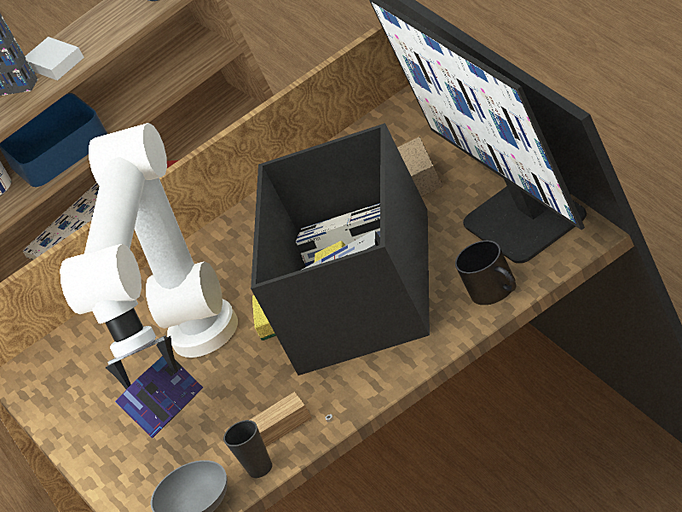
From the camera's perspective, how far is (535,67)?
7.106m

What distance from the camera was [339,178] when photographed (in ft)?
18.325

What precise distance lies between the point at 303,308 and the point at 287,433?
0.227 metres

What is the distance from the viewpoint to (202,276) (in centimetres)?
551.3

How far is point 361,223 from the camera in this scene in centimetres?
553.2

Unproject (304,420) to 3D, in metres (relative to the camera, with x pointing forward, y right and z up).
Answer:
(5.287, -0.065, -0.296)

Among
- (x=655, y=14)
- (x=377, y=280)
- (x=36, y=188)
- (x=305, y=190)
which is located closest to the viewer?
(x=377, y=280)

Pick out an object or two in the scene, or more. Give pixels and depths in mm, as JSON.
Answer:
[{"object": "box", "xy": [158, 396], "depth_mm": 5235}, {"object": "cup", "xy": [248, 448], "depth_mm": 5171}]

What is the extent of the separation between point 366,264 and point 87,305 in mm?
507

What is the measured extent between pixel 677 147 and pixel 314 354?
1.564 metres

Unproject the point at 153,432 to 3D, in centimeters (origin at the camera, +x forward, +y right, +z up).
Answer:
(523.6, -33.6, -31.5)

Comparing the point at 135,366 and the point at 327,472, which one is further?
the point at 327,472

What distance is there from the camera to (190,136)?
642.5cm

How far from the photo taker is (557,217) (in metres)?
5.441

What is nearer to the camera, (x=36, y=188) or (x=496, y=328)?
(x=496, y=328)

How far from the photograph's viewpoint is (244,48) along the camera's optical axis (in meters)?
6.290

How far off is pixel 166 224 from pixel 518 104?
774 millimetres

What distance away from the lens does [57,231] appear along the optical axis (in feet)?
20.690
